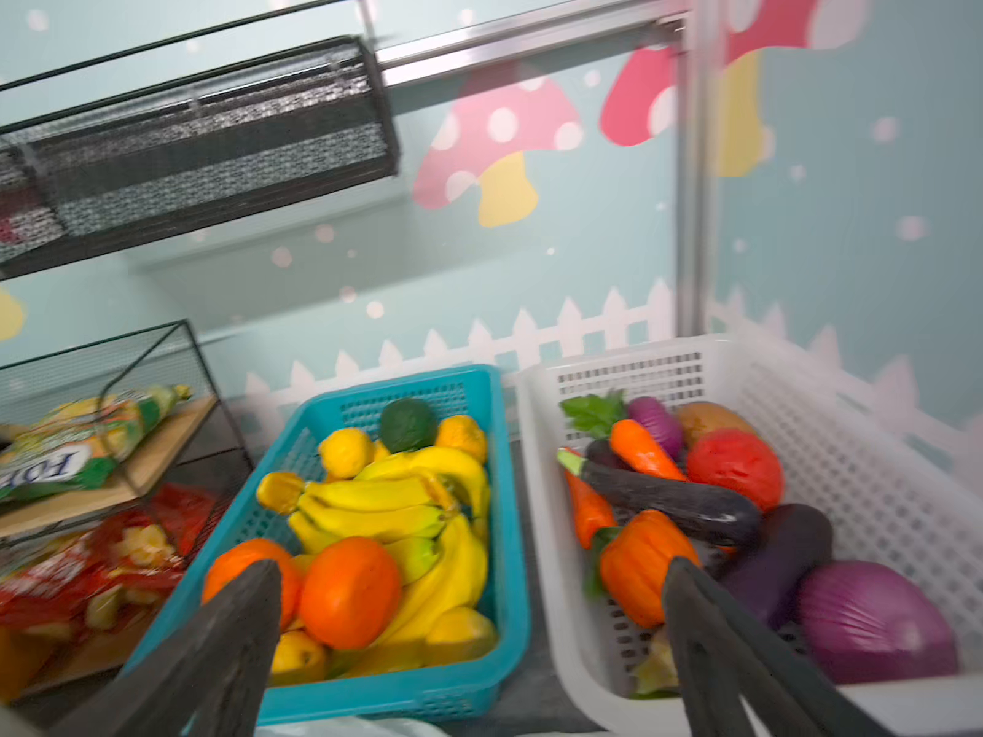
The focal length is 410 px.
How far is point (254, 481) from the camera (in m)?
0.409
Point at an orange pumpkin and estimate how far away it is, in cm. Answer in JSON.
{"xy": [639, 561], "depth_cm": 29.3}
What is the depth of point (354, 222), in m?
0.481
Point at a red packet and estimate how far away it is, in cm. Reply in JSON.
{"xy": [83, 569], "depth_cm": 35.1}
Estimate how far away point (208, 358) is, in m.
0.526
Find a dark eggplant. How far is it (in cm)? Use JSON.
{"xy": [671, 504], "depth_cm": 33.3}
